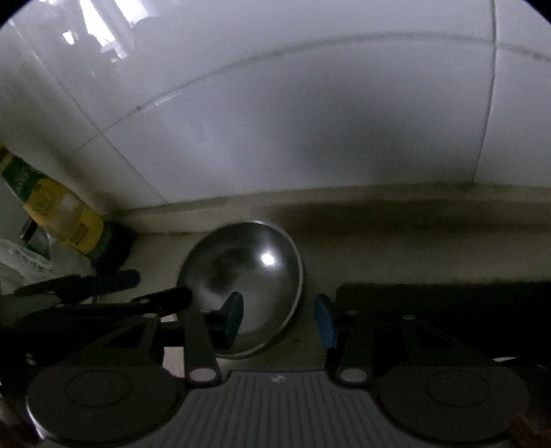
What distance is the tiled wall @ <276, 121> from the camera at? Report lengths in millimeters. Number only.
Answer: 163
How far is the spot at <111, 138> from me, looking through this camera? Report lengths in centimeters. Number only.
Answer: 19.8
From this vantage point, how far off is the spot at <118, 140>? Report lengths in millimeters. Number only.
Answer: 201
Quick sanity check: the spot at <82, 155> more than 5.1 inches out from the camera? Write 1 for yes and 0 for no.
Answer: 1
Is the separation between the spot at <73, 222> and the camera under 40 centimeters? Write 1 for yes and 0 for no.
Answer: 1
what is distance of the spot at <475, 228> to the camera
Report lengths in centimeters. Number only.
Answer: 18.8
